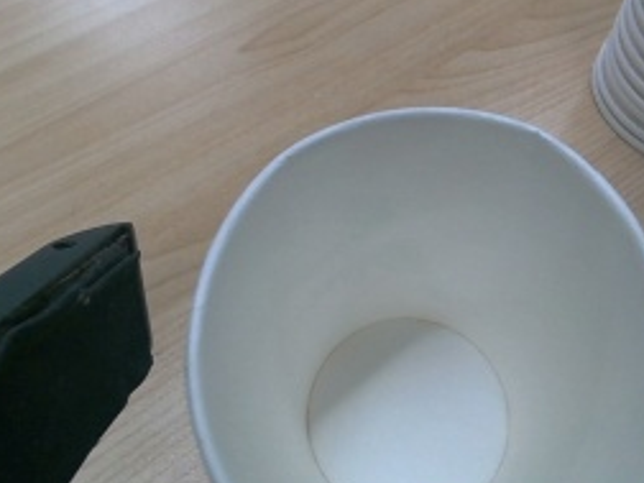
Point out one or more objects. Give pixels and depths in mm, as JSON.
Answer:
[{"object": "single white paper cup", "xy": [425, 338], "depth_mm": 156}]

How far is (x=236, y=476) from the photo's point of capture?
7.4cm

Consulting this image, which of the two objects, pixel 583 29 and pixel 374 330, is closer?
pixel 374 330

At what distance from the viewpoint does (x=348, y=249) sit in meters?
0.123

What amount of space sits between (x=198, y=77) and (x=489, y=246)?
140mm

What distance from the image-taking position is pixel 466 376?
150mm

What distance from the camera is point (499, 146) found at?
0.094 meters

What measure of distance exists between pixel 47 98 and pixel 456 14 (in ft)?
0.516

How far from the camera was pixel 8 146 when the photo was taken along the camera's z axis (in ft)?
0.669

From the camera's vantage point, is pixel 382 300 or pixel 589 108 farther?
pixel 589 108

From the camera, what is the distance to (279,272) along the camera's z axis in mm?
108

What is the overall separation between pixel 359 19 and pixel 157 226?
11.3cm

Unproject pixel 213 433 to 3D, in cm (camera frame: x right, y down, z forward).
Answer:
(-1.4, 2.5, 7.4)

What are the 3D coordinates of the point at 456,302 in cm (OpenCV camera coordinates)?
(3.5, 1.6, 14.3)

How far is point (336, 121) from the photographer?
0.197 metres

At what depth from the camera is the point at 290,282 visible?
11.4 centimetres

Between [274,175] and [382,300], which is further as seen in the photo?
[382,300]

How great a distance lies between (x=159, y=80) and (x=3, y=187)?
0.209 feet
